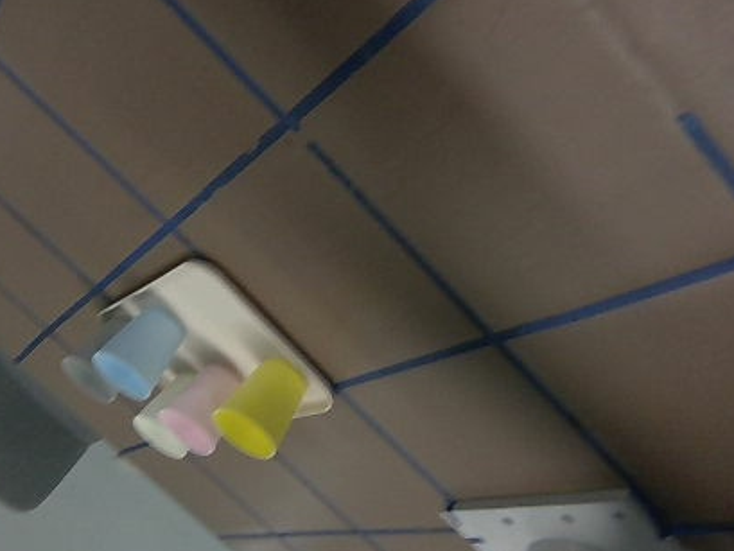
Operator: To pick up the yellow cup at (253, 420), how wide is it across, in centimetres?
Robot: ~6.3 centimetres
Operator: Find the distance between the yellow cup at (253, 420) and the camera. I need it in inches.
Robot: ~33.1 inches
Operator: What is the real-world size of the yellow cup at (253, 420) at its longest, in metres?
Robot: ~0.107 metres
